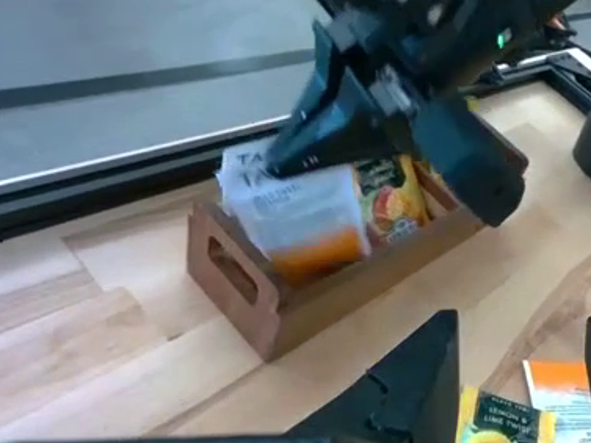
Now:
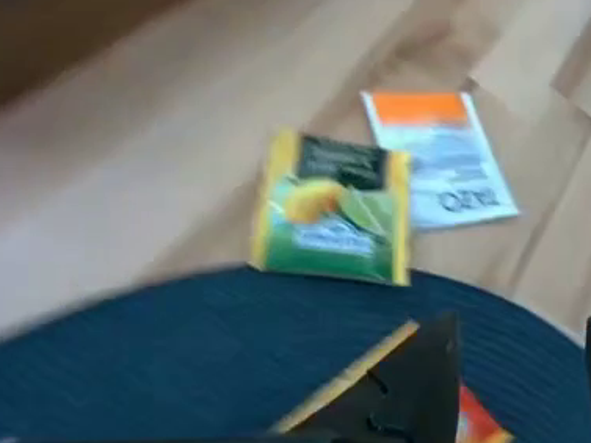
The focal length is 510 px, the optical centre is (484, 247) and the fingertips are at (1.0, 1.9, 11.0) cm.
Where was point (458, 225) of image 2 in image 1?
out of view
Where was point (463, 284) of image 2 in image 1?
out of view
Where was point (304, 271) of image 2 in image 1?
out of view
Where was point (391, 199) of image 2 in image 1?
out of view
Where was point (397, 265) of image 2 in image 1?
out of view
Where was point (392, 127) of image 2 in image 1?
[542, 390]
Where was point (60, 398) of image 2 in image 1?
out of view
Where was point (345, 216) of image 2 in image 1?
out of view
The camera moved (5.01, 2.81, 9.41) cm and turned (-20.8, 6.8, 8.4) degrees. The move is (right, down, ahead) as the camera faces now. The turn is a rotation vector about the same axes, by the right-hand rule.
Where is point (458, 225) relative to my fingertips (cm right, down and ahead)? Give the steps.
Match in image 1: out of view, so can't triangulate
Estimated depth: about 26.1 cm
Right of the camera = (x - centre x) * depth / focal length = (458 - 484) * 26.1 / 510 = -1.3 cm
Down from the camera = (y - centre y) * depth / focal length = (225 - 247) * 26.1 / 510 = -1.1 cm
Offset = (right, down, depth) - fingertips = (-1.3, -1.1, 26.1) - (1.0, 1.9, 11.0) = (-2.3, -3.0, 15.1) cm
Is that point where the fingertips would close? no
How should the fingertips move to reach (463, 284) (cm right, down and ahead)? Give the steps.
Match in image 1: out of view, so can't triangulate
Estimated depth: about 24.6 cm
Right of the camera = (x - centre x) * depth / focal length = (463 - 484) * 24.6 / 510 = -1.0 cm
Down from the camera = (y - centre y) * depth / focal length = (284 - 247) * 24.6 / 510 = 1.8 cm
Offset = (right, down, depth) - fingertips = (-1.0, 1.8, 24.6) - (1.0, 1.9, 11.0) = (-2.0, -0.1, 13.6) cm
Is that point where the fingertips would close? no
